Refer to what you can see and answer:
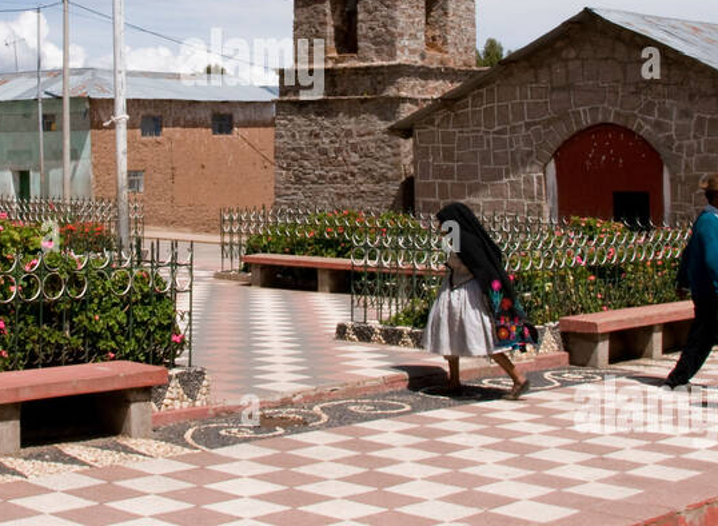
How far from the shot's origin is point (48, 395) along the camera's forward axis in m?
7.19

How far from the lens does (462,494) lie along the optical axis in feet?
22.6

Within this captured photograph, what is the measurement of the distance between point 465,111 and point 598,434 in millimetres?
19833

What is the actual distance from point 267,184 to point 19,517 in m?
35.2

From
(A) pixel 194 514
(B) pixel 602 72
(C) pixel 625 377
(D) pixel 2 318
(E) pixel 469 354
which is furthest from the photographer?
(B) pixel 602 72

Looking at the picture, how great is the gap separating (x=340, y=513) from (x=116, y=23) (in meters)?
12.8

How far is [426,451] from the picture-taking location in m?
7.92

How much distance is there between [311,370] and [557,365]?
7.65 feet

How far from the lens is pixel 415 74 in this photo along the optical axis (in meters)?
31.7

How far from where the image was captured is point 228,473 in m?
7.16

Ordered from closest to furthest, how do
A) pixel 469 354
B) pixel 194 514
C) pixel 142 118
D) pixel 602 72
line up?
1. pixel 194 514
2. pixel 469 354
3. pixel 602 72
4. pixel 142 118

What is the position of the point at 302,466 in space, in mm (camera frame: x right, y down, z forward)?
(-330, 1148, 7372)

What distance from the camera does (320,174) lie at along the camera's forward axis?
33.3 m

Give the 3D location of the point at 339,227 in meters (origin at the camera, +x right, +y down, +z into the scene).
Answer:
(-0.28, -0.51, 18.20)

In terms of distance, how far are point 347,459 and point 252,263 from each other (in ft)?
37.8

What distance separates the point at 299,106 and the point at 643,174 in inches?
433

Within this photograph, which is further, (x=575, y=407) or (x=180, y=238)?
(x=180, y=238)

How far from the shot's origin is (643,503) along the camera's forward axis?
673 cm

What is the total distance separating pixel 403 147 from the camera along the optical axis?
3195 cm

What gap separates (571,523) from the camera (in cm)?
629

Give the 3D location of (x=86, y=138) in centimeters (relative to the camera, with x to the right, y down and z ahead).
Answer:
(-914, -415, 4177)

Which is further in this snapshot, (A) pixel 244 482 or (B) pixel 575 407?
(B) pixel 575 407
